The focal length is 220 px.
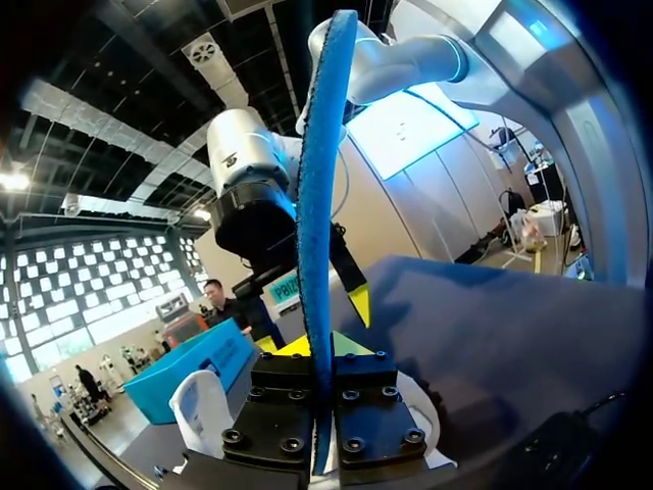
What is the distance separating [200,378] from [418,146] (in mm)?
1924

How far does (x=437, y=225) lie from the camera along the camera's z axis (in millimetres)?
2054

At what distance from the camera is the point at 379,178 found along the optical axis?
2001 millimetres

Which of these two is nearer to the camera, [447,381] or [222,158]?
[447,381]

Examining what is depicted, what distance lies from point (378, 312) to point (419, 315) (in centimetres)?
13.2

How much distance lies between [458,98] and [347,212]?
1.725 metres

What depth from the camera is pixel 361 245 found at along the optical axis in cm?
209.5

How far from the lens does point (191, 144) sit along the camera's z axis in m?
4.123

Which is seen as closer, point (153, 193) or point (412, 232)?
point (412, 232)

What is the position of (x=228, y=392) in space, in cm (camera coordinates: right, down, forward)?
(-23.9, 35.1, 40.8)

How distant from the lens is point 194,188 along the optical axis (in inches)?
227.42

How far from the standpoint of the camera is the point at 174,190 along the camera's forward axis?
5370 mm

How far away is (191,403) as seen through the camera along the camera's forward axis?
9.7 cm

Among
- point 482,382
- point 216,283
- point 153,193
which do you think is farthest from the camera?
point 153,193

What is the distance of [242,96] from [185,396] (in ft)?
17.378

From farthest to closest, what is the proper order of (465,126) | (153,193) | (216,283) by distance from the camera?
(153,193) → (216,283) → (465,126)

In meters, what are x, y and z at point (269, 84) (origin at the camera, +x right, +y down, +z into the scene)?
(-1.254, -3.781, 3.731)

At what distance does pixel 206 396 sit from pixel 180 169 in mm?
6374

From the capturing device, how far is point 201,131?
12.999ft

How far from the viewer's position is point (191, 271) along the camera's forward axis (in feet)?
19.474

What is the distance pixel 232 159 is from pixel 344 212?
189.5 cm

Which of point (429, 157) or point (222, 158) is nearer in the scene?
point (222, 158)

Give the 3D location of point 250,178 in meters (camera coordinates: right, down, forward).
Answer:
(-0.086, -0.083, 0.230)
